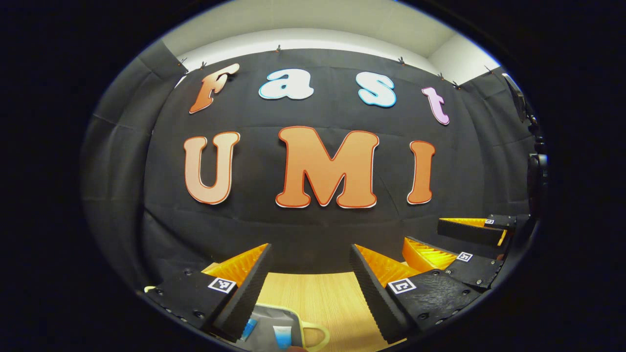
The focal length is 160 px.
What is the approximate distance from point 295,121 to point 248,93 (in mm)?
289

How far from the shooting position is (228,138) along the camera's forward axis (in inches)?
20.54

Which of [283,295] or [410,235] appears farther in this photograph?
[410,235]

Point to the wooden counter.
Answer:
[321,298]

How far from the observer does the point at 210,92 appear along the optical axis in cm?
55.6

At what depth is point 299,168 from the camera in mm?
530

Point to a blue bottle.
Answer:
(249, 329)

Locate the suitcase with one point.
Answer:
(293, 318)

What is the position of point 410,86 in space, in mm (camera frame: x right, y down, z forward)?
(537, -582, 590)

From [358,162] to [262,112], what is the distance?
1.399 feet

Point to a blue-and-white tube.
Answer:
(282, 336)

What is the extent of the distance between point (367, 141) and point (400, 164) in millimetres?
186

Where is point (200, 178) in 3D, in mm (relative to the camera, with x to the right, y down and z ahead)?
(-461, -6, 525)

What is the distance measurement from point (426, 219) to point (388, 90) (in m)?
0.733

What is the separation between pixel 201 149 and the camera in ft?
1.721

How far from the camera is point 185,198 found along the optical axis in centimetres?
51.9

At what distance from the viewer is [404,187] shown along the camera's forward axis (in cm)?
57.9

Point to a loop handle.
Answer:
(315, 335)

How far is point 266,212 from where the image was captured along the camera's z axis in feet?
1.771

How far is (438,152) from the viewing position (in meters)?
0.589
